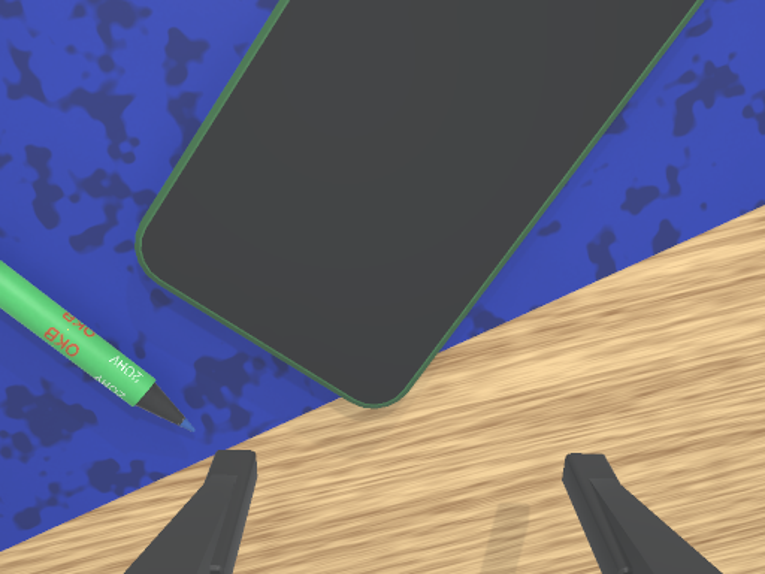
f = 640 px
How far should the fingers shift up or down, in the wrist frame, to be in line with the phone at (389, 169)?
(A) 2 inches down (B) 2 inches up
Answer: (B) 2 inches up
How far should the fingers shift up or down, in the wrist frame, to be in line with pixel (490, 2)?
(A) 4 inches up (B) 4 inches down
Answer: (A) 4 inches up
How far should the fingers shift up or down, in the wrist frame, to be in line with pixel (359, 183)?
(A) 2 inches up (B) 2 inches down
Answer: (A) 2 inches up
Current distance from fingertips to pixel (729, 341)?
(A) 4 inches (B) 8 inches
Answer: (A) 4 inches
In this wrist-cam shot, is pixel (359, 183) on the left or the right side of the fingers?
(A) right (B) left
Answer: (B) left
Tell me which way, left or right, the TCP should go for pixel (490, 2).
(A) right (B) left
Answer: (A) right
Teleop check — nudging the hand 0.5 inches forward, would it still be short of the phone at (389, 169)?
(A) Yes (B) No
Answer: (A) Yes
